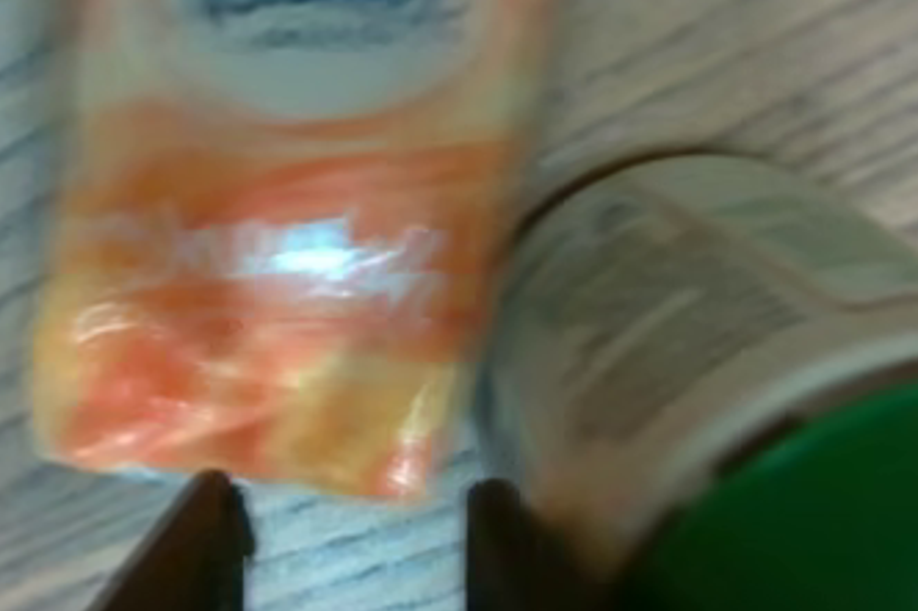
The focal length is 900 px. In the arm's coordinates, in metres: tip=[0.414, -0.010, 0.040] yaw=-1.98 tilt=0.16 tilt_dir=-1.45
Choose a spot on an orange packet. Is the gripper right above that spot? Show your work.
Orange packet: at (305, 56)
Spot straight below the gripper: (361, 433)
Error right in the picture ≈ -0.006 m
Error up in the picture ≈ 0.046 m
Picture right, in the arm's axes = (cos(yaw), sin(yaw)) = (cos(-1.98), sin(-1.98)) = (-0.398, -0.917)
Picture up, in the arm's axes = (-sin(yaw), cos(yaw)) = (0.917, -0.398)
Move = error right × picture right + error up × picture up = -0.006 × (-0.398, -0.917) + 0.046 × (0.917, -0.398) = (0.045, -0.013) m
Goal = tip + move = (0.414, -0.010) + (0.045, -0.013) = (0.459, -0.023) m
Length of the move = √(0.045² + (-0.013)²) = 0.047 m
Lined up (within 0.02 m)? 0.047 ≥ 0.02, so no
